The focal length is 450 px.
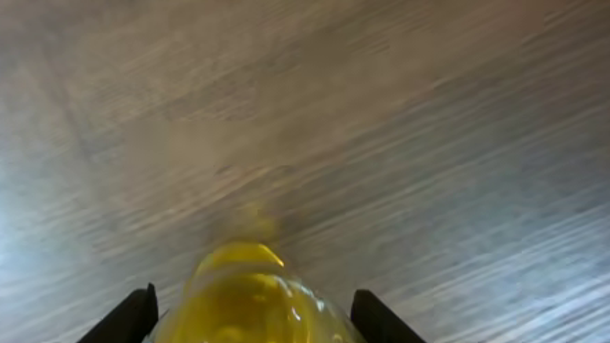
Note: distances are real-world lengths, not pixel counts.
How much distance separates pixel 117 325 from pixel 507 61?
0.690 feet

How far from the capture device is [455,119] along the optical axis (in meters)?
0.22

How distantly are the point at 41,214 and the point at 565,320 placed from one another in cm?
25.8

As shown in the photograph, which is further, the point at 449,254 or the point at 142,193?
the point at 449,254

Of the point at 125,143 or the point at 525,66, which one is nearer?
the point at 125,143

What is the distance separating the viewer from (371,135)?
0.22 meters

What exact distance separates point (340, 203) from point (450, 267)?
0.06 m

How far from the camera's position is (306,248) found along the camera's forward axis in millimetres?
217

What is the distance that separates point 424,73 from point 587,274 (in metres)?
0.13

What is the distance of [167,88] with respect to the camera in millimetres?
202

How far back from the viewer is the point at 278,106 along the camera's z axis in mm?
209

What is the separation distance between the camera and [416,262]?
0.22m

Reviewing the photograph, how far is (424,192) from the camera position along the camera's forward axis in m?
0.22

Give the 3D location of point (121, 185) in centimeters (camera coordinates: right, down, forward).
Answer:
(-8.7, 0.7, 20.3)

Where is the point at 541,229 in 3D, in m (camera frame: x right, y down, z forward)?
(0.113, 0.027, 0.231)

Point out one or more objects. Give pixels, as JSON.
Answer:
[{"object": "bottle", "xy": [256, 335]}]

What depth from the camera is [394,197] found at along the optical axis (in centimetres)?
22.0
